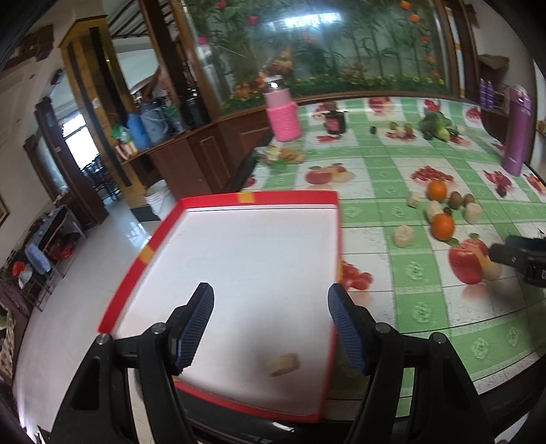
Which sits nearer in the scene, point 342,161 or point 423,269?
point 423,269

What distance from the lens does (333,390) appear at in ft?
0.427

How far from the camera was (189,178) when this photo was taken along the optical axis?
5.057 ft

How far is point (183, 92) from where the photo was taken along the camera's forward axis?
4.067 feet

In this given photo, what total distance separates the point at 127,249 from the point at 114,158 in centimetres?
94.1

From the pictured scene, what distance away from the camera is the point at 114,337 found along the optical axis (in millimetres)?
190

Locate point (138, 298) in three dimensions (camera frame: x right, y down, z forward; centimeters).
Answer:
(-18.2, 9.2, 23.5)

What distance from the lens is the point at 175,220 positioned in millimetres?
330

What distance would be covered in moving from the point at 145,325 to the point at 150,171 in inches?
81.85

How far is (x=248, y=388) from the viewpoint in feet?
0.466

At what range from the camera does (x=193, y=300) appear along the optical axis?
0.303ft

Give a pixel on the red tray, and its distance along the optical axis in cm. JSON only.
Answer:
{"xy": [218, 200], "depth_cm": 32.9}

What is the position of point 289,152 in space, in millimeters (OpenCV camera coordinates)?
(39, -168, 430)

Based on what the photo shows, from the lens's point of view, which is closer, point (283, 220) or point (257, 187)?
point (283, 220)

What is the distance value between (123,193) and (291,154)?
7.373ft

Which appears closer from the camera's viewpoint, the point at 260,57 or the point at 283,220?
the point at 283,220

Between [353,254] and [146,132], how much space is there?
66.37 inches

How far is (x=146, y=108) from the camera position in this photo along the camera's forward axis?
3.841 feet
